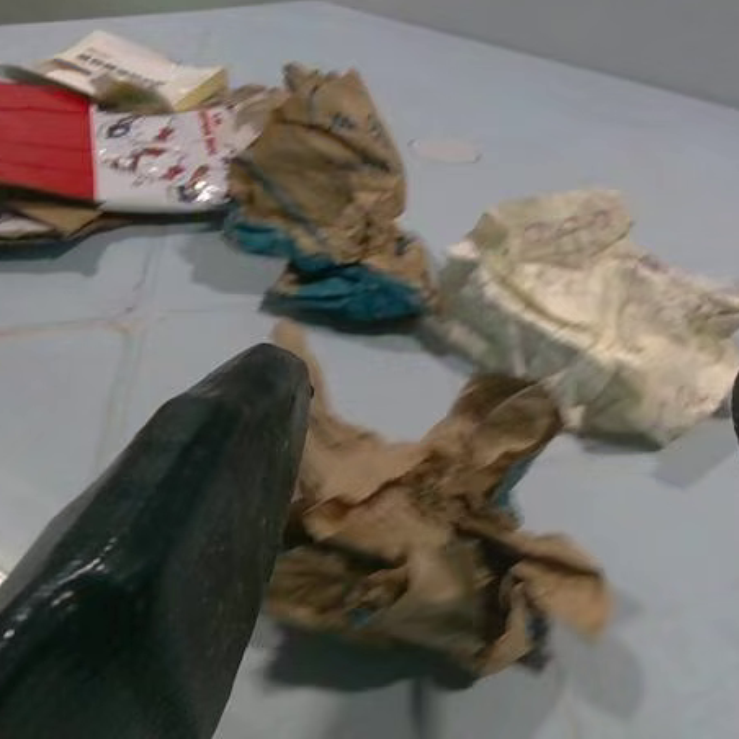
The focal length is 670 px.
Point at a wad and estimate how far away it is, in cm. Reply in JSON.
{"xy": [425, 537], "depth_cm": 14.0}
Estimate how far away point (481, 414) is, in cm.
17.0
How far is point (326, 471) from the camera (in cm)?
14.6
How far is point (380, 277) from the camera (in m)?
0.259
